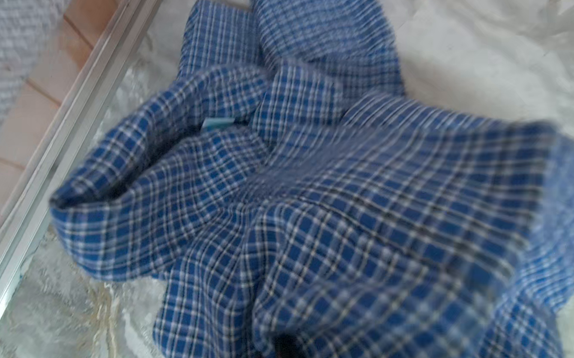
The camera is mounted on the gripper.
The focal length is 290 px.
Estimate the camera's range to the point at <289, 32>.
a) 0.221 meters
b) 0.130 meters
a
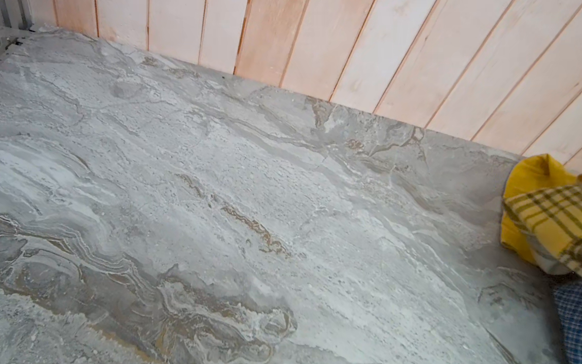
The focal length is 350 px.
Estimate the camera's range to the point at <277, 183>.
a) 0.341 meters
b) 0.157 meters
a
